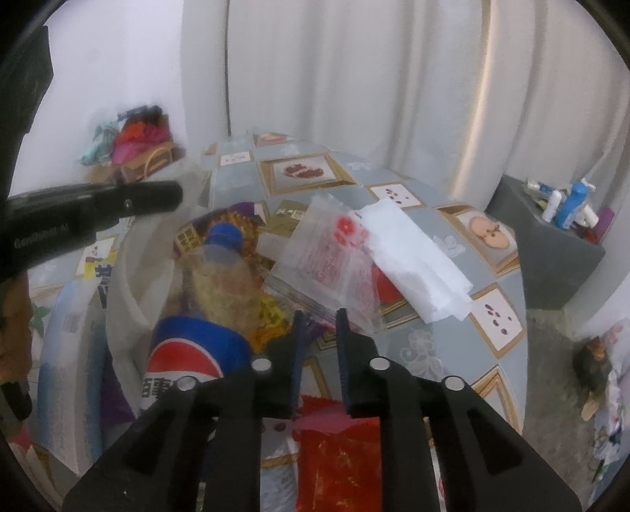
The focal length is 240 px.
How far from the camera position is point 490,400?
12.7 cm

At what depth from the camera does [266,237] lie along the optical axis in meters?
0.179

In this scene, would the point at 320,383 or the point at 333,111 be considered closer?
the point at 320,383

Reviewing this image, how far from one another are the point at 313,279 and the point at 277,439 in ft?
0.353

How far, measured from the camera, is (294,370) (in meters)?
0.078

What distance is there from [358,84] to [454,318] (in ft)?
3.067

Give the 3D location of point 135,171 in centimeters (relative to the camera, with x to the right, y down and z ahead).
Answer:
(-81.1, -39.0, 76.2)

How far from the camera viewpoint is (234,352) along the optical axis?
4.18 inches

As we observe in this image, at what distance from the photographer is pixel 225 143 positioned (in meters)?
0.460

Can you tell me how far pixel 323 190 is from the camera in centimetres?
31.2

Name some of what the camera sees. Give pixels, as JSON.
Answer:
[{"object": "blue-capped plastic bottle", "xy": [221, 272]}]

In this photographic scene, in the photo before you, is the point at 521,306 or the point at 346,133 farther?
the point at 346,133

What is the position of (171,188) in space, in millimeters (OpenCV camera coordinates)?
(-85, -41, 113)

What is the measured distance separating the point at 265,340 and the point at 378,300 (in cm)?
9.4

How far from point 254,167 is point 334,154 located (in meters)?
0.147

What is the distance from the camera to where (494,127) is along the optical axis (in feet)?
1.881

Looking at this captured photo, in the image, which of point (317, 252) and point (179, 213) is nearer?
point (179, 213)

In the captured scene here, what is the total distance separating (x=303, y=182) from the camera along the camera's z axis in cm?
32.7
